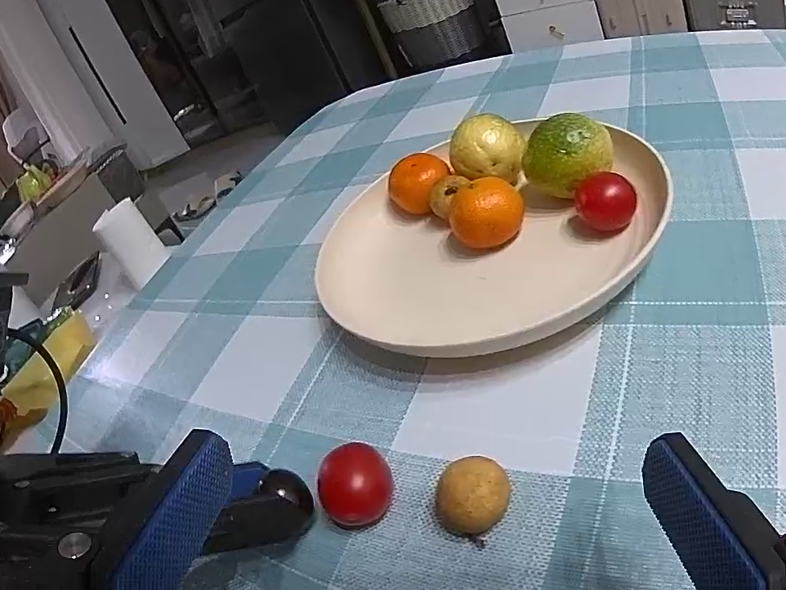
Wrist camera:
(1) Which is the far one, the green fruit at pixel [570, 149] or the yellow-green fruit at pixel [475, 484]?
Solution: the green fruit
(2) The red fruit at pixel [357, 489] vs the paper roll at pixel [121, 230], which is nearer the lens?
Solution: the red fruit
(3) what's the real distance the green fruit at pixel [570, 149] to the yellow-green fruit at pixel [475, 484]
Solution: 18 centimeters
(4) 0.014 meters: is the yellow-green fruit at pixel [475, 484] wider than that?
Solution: yes
